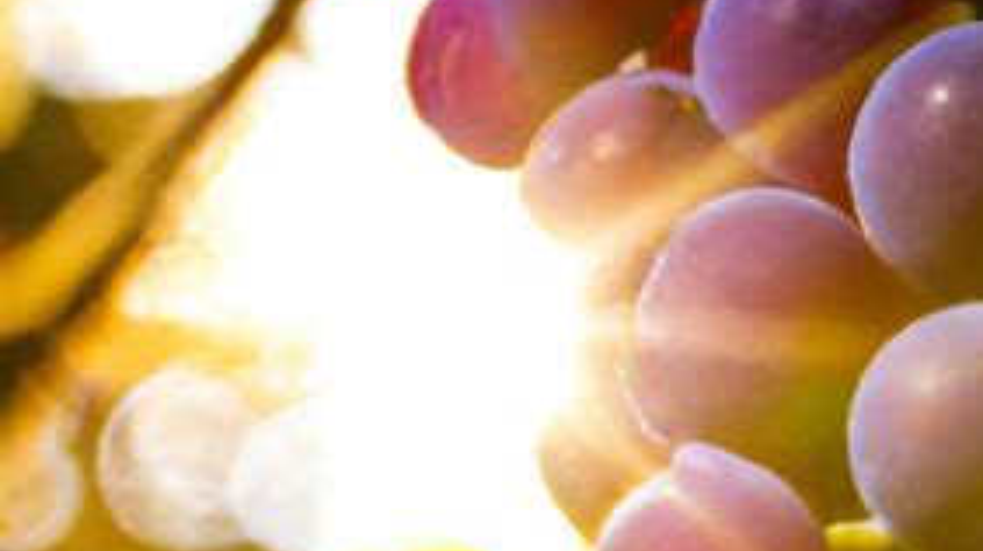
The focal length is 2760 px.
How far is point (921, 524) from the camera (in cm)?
15.8
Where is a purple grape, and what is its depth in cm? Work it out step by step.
Position in the image: (765, 336)
Edge pixels: (754, 190), (820, 514)
Apparent span = sqrt((820 - 754)**2 + (514 - 190)**2) = 331 px
Actual span ~ 2.0 cm
Depth = focal length * actual span / apparent span = 2760 * 2.0 / 331 = 16.7 cm
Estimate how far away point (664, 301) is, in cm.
16.9
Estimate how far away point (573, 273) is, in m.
0.184
